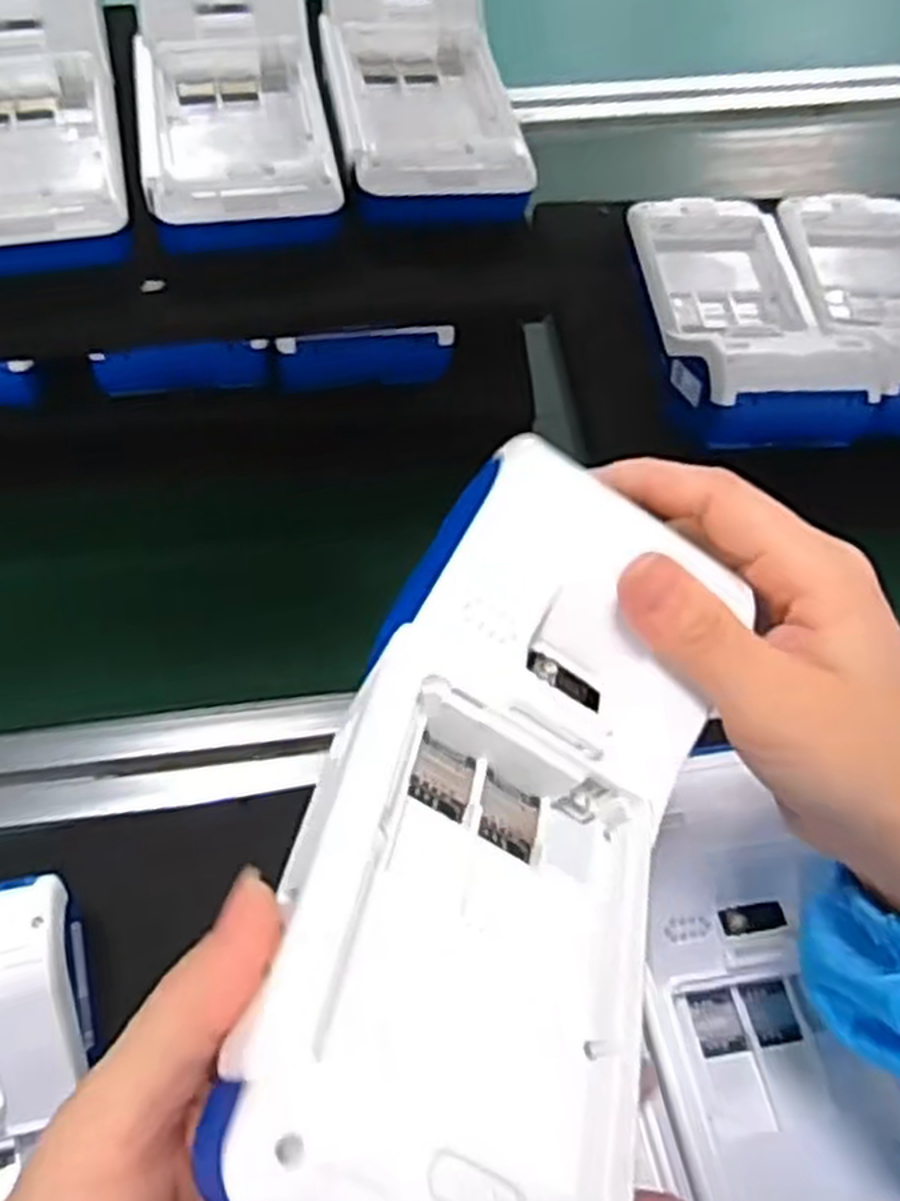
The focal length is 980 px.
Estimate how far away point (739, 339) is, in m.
0.48
